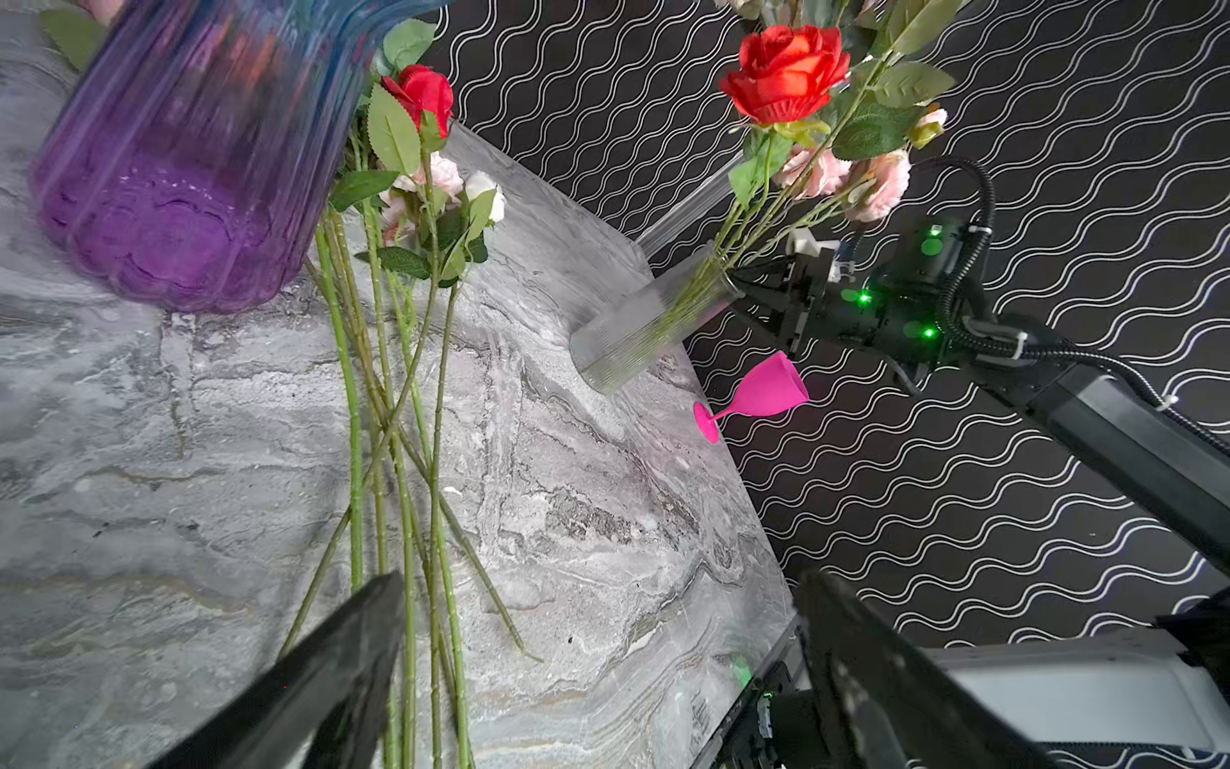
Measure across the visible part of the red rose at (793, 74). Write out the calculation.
Real size ≈ 7.9 cm
Opposite edges: (743, 40), (829, 98)
Size in the image = √((829 - 743)² + (98 - 40)²) = 104 px
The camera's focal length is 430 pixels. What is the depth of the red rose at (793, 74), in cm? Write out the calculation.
Depth = focal length · real size / size in the image = 430 · 7.9 / 104 = 32.7 cm
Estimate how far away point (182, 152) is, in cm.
17.9
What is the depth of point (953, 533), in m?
0.615
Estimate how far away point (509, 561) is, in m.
0.319
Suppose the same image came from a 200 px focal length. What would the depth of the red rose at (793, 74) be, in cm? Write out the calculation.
Depth = focal length · real size / size in the image = 200 · 7.9 / 104 = 15.2 cm
